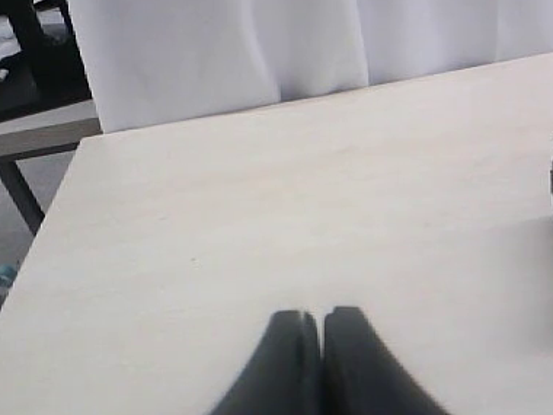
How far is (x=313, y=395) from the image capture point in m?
0.096

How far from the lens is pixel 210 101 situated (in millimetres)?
698

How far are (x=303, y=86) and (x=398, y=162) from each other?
17.7 centimetres

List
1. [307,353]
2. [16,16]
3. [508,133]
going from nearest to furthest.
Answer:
[307,353] < [508,133] < [16,16]

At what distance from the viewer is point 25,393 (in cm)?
41.5

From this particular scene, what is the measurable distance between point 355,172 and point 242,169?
0.099m

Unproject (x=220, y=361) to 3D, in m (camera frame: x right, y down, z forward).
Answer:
(-0.031, 0.087, 0.406)

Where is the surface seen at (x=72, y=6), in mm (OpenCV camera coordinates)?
(-180, -177, 645)

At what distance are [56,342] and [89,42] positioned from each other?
0.319 metres

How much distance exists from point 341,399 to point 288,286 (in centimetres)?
36.6

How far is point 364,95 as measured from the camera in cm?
66.9

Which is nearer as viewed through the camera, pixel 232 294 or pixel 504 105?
pixel 232 294

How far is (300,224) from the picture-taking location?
509mm

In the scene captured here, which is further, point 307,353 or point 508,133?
point 508,133

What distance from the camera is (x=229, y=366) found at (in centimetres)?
40.1

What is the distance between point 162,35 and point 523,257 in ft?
1.283

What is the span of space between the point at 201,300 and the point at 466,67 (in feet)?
1.238

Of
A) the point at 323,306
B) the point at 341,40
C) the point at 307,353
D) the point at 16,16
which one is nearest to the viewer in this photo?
the point at 307,353

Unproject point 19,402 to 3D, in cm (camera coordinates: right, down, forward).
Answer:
(-14.2, 10.8, 41.1)

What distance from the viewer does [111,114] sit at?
2.314 feet

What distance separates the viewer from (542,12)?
0.650m

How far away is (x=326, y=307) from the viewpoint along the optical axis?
0.426 meters
